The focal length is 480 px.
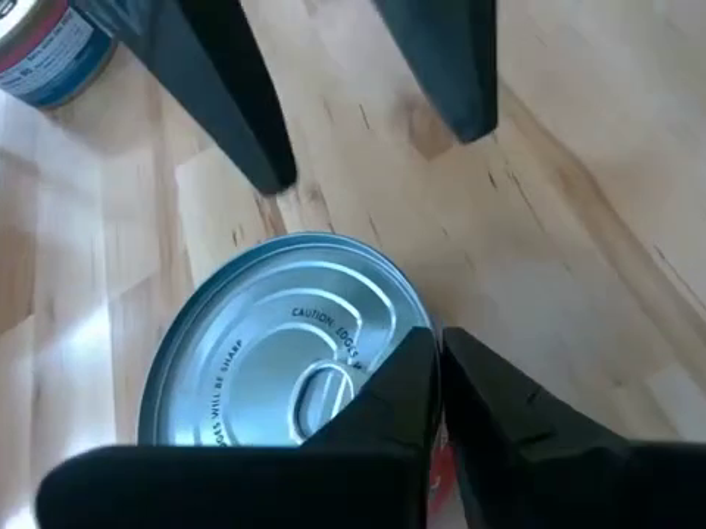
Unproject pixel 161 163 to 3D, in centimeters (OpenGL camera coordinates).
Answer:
(-8.9, 4.7, -23.2)

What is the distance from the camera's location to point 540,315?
128 millimetres

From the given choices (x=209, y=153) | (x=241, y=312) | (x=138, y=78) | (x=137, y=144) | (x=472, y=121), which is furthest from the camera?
(x=138, y=78)

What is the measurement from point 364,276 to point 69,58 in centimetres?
25.8

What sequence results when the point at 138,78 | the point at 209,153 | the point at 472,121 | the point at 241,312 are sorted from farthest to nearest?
the point at 138,78 → the point at 209,153 → the point at 241,312 → the point at 472,121

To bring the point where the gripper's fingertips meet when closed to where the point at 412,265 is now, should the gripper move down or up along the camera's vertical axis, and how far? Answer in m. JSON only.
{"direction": "up", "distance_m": 0.020}

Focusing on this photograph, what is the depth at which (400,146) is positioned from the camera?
0.173m

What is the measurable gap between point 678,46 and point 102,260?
0.782 ft

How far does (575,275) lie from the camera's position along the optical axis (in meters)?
0.128

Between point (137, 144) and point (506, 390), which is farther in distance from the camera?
point (137, 144)

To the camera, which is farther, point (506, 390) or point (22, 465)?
point (22, 465)

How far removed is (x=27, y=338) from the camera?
22.5cm

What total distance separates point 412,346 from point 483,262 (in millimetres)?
59

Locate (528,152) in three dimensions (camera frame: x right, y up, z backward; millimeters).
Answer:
(57, 36, -149)

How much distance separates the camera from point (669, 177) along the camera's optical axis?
0.126m

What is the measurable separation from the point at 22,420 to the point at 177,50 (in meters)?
0.190

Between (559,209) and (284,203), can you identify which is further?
(284,203)

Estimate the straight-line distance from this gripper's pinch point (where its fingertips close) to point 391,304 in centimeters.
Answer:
1.7

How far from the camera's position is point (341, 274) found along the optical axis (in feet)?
0.412

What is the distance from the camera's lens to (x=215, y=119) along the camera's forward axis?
0.086 metres

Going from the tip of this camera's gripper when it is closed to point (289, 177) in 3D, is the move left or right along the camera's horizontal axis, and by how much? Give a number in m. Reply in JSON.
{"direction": "left", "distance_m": 0.032}

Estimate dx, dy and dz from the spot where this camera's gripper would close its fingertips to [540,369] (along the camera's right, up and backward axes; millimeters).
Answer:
(30, -8, -15)

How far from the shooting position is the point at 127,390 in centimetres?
18.6

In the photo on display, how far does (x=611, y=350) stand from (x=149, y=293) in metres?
0.171

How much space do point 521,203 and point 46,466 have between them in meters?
0.199

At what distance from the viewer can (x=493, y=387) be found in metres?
0.072

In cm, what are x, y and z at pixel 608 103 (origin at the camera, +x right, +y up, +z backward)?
(8.0, 5.1, -14.3)
